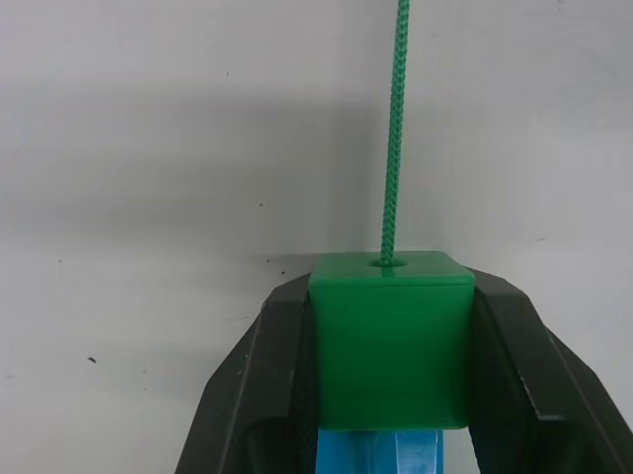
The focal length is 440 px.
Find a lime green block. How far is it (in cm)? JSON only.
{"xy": [393, 325], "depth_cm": 7.5}
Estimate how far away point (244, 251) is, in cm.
10.6
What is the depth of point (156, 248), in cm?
10.7
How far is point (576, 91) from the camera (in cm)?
9.7
